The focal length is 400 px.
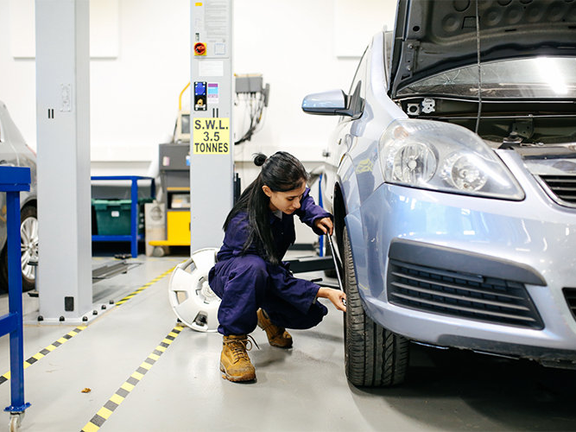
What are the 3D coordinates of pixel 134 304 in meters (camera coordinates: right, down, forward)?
(-1.01, 0.58, 2.64)

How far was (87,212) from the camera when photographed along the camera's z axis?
2.38 m

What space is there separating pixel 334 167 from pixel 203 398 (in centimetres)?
124

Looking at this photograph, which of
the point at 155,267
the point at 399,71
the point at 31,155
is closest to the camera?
the point at 399,71

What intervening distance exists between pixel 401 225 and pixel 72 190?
6.32ft

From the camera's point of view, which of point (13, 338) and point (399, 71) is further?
point (399, 71)

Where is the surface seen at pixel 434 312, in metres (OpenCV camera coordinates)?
(0.38, 0.25, 1.01)

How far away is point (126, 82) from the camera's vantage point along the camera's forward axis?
17.5 feet

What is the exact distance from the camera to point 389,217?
1.07 meters

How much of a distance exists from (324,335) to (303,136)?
3515 millimetres

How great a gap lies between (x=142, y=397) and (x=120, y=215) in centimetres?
353

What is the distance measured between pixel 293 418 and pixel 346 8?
5.07 m

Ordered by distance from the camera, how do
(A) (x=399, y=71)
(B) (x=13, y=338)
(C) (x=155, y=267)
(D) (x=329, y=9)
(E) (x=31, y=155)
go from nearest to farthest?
(B) (x=13, y=338), (A) (x=399, y=71), (E) (x=31, y=155), (C) (x=155, y=267), (D) (x=329, y=9)

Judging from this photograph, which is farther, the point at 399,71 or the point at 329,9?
the point at 329,9

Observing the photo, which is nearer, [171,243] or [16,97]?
[171,243]

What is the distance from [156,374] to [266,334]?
65cm

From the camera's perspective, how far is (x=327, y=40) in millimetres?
5126

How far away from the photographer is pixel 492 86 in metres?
1.46

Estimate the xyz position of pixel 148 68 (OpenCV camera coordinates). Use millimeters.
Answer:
(-1853, -1953, 5321)

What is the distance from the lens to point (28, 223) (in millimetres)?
3056

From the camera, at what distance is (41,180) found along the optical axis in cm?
224

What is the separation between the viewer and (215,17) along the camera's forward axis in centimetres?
229

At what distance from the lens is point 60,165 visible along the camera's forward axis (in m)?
2.23
